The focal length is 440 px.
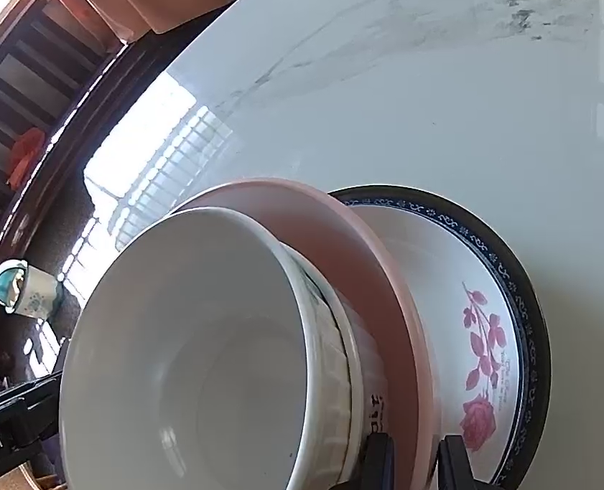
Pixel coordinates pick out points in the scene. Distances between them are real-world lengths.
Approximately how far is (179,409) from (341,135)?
0.22 meters

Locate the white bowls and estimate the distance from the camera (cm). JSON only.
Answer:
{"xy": [209, 392], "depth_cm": 16.6}

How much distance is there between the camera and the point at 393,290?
118mm

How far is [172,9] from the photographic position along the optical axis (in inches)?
72.52

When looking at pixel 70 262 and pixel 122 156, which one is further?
pixel 70 262

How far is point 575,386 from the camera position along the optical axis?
0.17 metres

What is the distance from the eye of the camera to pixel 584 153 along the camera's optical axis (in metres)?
0.22

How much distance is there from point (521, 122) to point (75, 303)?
5.940 feet

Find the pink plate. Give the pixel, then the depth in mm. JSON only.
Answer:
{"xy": [366, 277], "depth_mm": 128}

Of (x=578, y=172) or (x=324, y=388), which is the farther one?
(x=578, y=172)

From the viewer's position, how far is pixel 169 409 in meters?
0.16

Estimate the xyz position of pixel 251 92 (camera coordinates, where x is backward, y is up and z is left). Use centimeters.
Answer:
(-39.5, 14.1, 5.2)

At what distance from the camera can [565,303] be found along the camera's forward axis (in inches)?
7.48

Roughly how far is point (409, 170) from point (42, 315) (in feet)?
6.34

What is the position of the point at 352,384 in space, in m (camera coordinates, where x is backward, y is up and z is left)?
(-0.105, -0.034, -0.012)

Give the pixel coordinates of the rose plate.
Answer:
[481, 306]

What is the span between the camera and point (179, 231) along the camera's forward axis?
14.6 centimetres

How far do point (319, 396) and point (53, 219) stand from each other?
7.702ft

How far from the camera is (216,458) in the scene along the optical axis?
154mm

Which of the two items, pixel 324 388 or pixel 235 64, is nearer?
pixel 324 388
